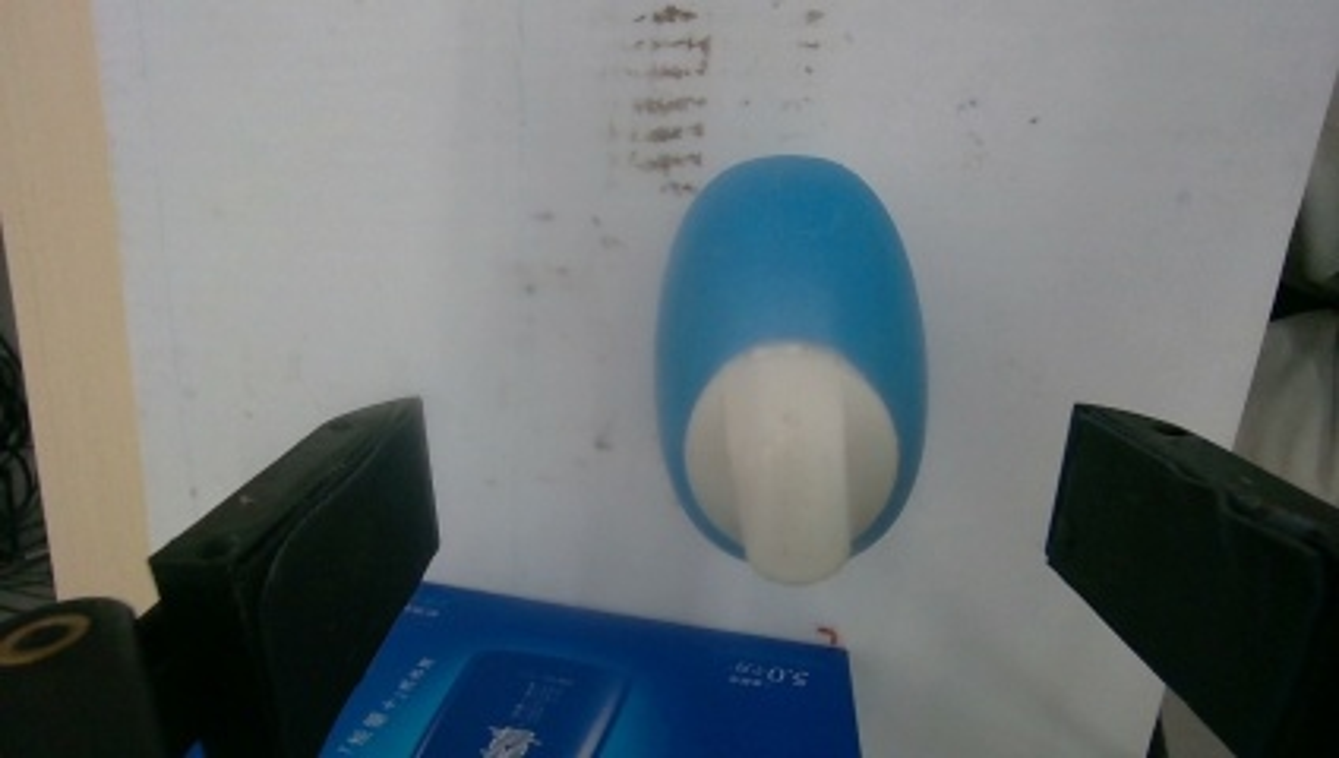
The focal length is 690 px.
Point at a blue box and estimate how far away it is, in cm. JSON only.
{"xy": [510, 677], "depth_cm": 27.6}
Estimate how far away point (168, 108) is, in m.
0.311
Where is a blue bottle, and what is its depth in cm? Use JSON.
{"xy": [787, 333], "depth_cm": 11.0}
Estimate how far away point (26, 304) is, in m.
0.361
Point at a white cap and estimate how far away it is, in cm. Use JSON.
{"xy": [794, 434], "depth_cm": 10.0}
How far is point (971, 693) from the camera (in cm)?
31.1
